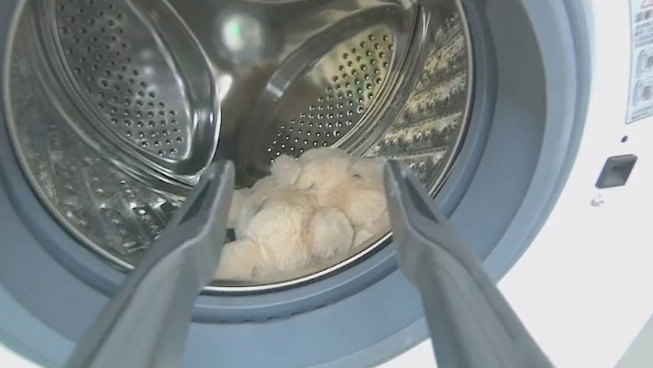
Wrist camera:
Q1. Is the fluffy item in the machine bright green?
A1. No, it is a pale cream colour.

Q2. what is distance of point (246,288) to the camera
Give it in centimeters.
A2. 34.3cm

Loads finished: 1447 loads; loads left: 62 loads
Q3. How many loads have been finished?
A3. 1447 loads

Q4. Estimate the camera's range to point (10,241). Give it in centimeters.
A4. 19.3cm

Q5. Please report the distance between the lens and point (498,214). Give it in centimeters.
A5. 24.9cm

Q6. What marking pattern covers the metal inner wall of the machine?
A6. The metal wall is dotted with many small round holes.

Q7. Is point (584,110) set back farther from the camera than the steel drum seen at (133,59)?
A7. no

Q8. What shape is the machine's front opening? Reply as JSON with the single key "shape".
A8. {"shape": "round"}

